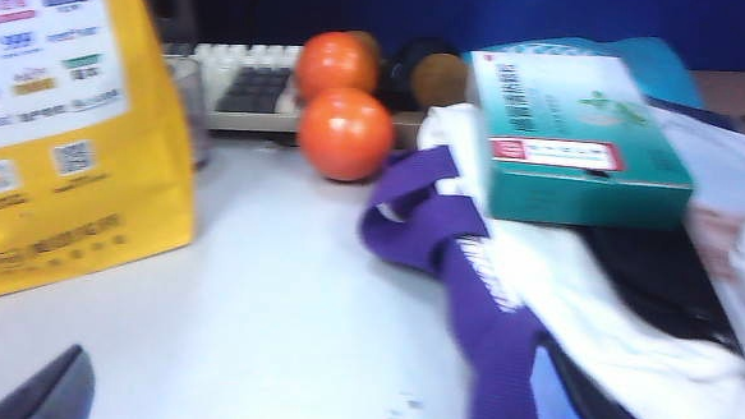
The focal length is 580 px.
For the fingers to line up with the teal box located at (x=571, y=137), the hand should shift 0.123 m to the right.
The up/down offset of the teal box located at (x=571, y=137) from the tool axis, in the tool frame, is 0.102 m down.
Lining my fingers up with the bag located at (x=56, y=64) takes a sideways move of 0.165 m to the left.
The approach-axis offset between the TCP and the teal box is 0.229 m.
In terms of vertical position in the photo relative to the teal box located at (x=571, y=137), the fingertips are further down.
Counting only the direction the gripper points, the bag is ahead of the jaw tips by 0.222 m.
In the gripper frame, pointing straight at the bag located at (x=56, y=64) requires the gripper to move down.
